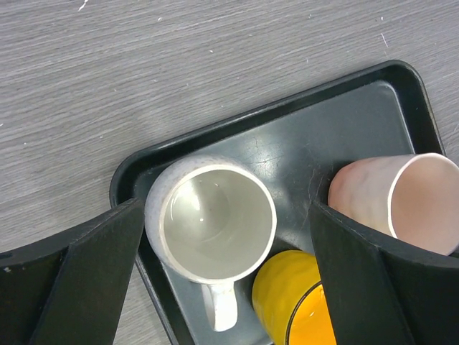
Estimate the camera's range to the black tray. About 0.290 m.
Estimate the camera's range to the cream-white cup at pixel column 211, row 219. About 0.256 m.
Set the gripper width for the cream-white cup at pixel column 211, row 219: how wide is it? About 0.080 m.
